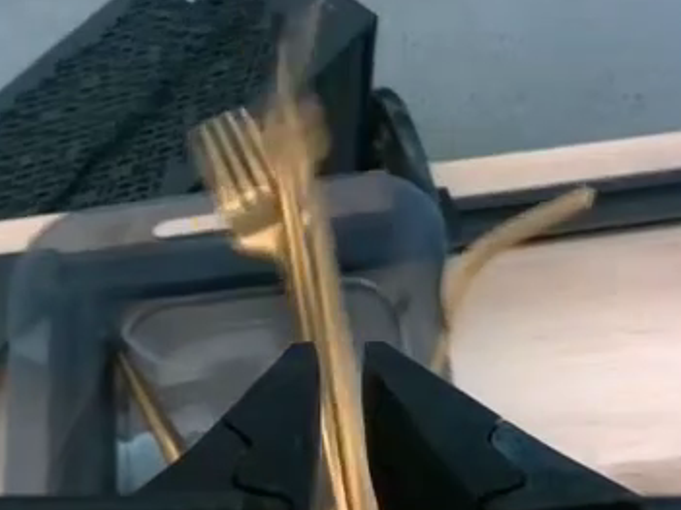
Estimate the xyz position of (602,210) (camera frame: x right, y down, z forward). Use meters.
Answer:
(0.112, -0.019, 0.282)

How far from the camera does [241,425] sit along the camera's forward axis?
0.237ft

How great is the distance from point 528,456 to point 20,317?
23.3 centimetres

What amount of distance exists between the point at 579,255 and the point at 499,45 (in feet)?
3.790

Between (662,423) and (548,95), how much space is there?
1132mm

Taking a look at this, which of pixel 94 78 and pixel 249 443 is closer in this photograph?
pixel 249 443

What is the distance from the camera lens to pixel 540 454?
0.068 meters

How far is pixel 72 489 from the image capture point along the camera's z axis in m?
0.228

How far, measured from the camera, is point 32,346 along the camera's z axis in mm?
243

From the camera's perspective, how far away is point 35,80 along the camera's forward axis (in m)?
0.633

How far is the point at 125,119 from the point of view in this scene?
0.616 metres

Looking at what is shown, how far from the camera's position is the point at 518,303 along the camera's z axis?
0.276m

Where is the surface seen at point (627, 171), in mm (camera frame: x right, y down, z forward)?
(123, -36, 283)

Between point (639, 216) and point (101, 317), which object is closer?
point (101, 317)

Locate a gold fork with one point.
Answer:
[307, 286]

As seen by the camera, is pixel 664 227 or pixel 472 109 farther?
pixel 472 109

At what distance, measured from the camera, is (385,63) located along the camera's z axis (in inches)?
51.99

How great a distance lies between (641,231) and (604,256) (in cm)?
2.1
